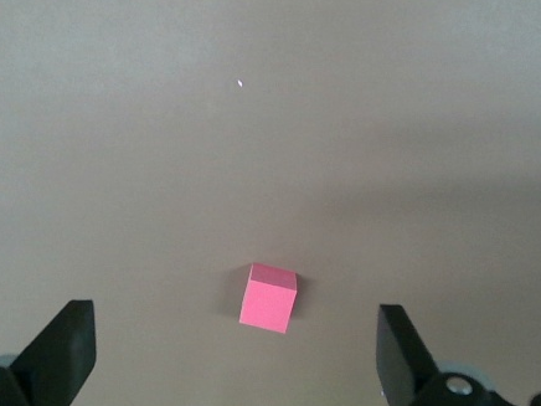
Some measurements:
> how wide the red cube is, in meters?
0.063
